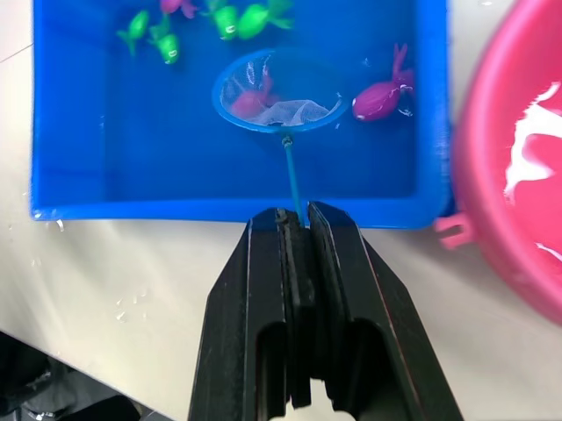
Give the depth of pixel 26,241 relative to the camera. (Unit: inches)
16.1 in

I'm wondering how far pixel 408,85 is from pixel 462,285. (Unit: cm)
10.0 cm

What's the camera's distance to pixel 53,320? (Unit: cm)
37.5 cm

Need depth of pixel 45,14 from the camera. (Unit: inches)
9.5 in

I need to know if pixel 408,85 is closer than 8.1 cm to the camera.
No

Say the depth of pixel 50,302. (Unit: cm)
37.9 cm

